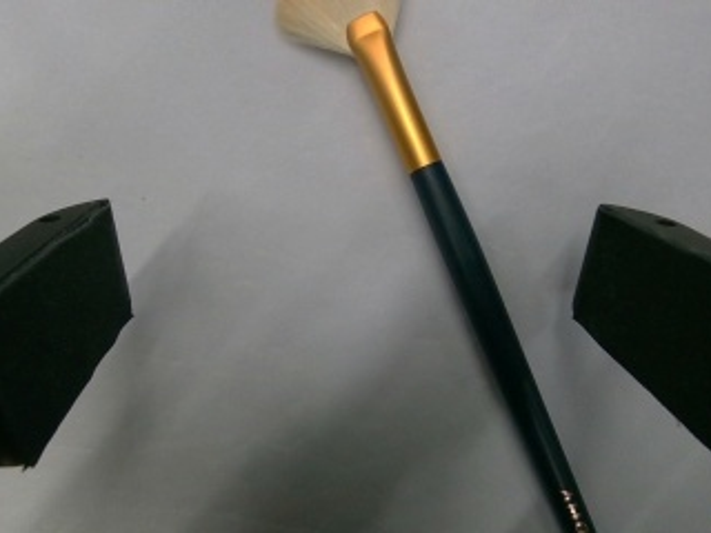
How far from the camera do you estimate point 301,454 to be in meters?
0.11

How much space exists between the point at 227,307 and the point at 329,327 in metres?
0.02

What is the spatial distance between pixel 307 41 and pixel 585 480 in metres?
0.12

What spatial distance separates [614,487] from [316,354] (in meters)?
0.07

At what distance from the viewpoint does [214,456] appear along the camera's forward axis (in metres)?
0.11

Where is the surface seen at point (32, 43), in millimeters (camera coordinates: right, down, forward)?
(-77, -53, 109)

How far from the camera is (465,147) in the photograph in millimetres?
110

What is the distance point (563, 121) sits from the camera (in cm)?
11.0

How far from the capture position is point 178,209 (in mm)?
108

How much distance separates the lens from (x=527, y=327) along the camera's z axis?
107 millimetres

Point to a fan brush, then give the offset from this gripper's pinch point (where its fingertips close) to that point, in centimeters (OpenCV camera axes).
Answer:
[458,238], offset (2.4, -0.1, -0.3)

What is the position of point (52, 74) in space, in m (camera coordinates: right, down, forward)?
(-0.072, -0.045, 0.109)

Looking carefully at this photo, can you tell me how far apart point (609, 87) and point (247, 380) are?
0.342 ft

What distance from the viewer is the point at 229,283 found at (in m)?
0.11

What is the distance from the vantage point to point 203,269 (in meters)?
0.11
